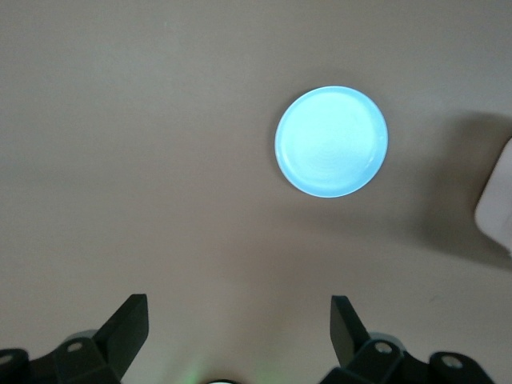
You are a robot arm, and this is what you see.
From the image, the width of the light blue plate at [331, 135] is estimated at 18.7 cm.
